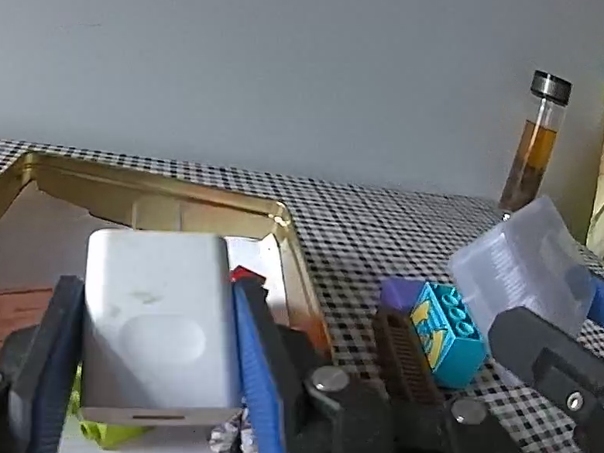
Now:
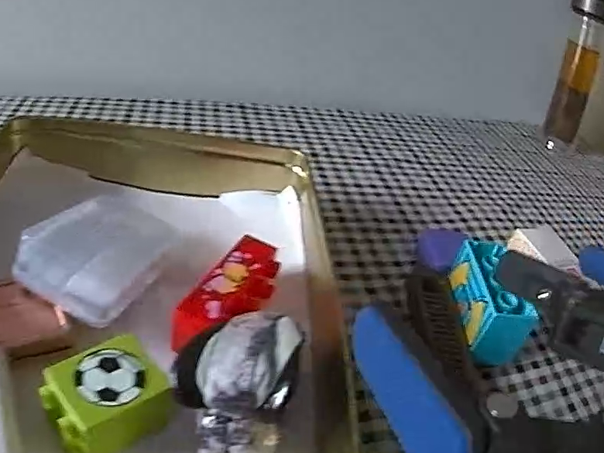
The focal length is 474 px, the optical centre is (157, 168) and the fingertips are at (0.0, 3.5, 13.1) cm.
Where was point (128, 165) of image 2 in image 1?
[125, 207]
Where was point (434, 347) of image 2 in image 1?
[398, 370]
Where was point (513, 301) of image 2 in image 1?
[470, 329]
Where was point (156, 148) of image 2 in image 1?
[152, 194]
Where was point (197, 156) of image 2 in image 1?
[189, 203]
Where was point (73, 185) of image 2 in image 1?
[74, 219]
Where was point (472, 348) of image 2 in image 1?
[434, 371]
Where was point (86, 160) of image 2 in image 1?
[86, 199]
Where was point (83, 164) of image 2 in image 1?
[83, 202]
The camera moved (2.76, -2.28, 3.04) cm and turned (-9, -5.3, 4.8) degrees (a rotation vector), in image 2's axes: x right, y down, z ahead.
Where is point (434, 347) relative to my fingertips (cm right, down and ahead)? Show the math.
Same point in image 1: (398, 370)
Lens distortion: large, but it mostly cancels out here
Corrected for the turn = (398, 370) rotated by (9, 5.3, -4.8) degrees = (455, 273)
Disparity in y = 273 - 347 = -74 px
Pixels from centre = 273 - 168 = 105 px
Depth = (focal length · move down - pixels from centre · move ahead) / disparity = (474 · (-2.28) - 105 · 3.04) / (-74) = (-1080.72 - 319.2) / (-74) = -1399.92 / (-74) = 18.9 cm
Right of the camera ≈ 13.4 cm
Down from the camera ≈ 8.7 cm
Offset = (right, down, depth) - fingertips = (13.4, 8.7, 18.9) - (0.0, 3.5, 13.1) = (13.4, 5.2, 5.8) cm
Would closing now pinch that exact spot? no
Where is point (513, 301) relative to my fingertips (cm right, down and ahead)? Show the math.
Same point in image 1: (470, 329)
Lens distortion: large, but it mostly cancels out here
Corrected for the turn = (470, 329) rotated by (9, 5.3, -4.8) degrees = (534, 229)
Disparity in y = 229 - 301 = -72 px
Pixels from centre = 229 - 168 = 61 px
Depth = (focal length · move down - pixels from centre · move ahead) / disparity = (474 · (-2.28) - 61 · 3.04) / (-72) = (-1080.72 - 185.44) / (-72) = -1266.16 / (-72) = 17.6 cm
Right of the camera ≈ 17.4 cm
Down from the camera ≈ 6.5 cm
Offset = (right, down, depth) - fingertips = (17.4, 6.5, 17.6) - (0.0, 3.5, 13.1) = (17.4, 3.0, 4.5) cm
Would closing now pinch that exact spot? no
